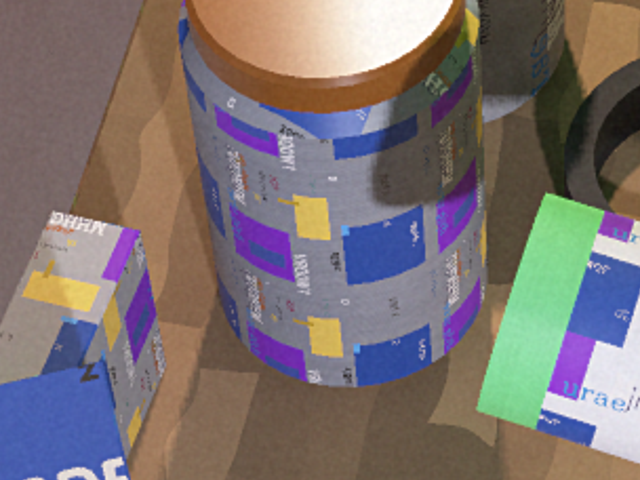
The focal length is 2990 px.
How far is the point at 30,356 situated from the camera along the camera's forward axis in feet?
2.83

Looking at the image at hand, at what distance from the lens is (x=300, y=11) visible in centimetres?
83.1

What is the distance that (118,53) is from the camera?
2085 millimetres

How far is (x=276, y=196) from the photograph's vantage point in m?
0.86

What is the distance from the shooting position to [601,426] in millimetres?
712

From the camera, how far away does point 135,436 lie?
0.93 m

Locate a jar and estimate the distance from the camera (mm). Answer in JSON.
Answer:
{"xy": [337, 127], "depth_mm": 829}

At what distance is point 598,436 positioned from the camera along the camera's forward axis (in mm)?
716
